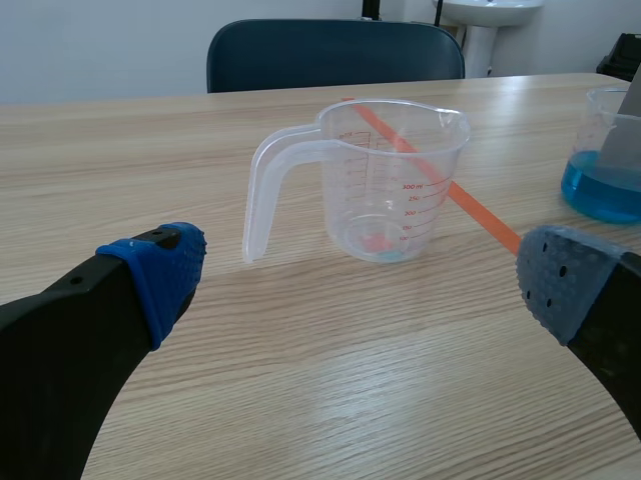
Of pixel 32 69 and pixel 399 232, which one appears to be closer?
pixel 399 232

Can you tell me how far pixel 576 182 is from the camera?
0.321 metres

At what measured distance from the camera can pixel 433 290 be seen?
25.3 centimetres

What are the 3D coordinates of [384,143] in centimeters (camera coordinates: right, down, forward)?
(4.3, -7.4, 27.9)

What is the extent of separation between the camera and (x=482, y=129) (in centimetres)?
48.6

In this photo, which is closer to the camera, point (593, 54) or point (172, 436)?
point (172, 436)

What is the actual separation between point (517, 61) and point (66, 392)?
269.8 centimetres

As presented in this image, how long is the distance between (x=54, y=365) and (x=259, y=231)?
0.190m

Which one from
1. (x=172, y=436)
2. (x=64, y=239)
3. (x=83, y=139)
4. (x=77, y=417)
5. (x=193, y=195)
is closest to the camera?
(x=77, y=417)

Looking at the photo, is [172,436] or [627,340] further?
[172,436]

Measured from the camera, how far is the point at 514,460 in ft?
0.557

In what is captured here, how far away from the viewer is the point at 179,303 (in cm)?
10.1

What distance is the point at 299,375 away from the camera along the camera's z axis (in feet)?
0.657

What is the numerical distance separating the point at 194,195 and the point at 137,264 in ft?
0.875

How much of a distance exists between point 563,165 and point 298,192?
11.16 inches

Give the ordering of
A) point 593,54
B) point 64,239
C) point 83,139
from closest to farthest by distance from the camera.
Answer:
point 64,239
point 83,139
point 593,54

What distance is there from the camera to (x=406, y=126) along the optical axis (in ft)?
0.893

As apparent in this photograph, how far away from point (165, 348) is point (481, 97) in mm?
576

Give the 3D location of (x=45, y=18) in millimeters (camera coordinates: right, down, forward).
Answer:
(-641, -528, 899)

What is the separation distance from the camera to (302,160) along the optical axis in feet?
0.743

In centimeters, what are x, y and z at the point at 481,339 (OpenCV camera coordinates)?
(8.9, 5.3, 22.3)

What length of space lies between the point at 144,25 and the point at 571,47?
7.096ft

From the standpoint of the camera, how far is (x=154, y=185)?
0.348m
